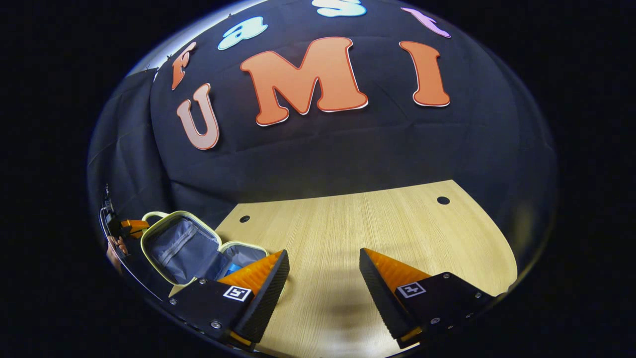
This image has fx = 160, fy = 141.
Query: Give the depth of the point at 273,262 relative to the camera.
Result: 12.0 cm.
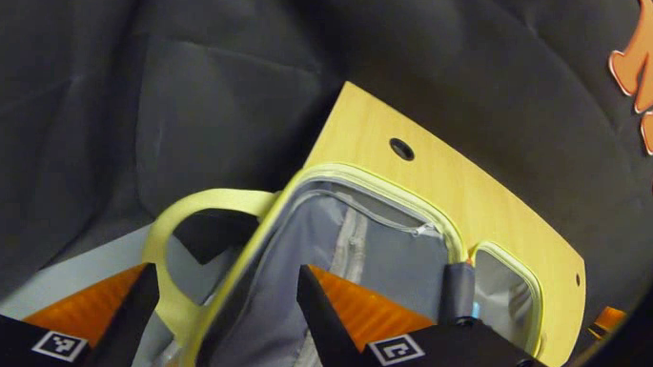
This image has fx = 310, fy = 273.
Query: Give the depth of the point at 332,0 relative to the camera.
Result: 46.3 cm.
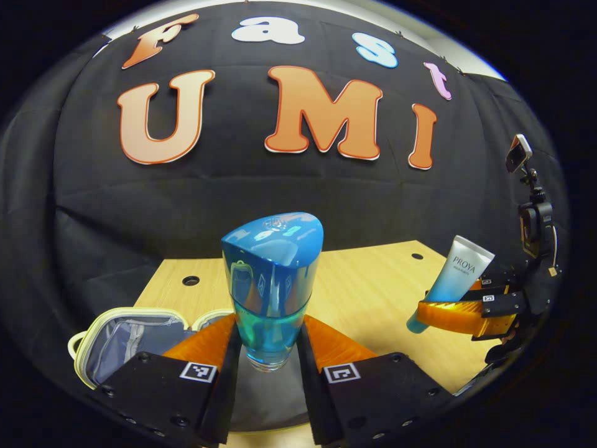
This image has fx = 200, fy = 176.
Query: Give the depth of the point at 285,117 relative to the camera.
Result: 48.8 cm.
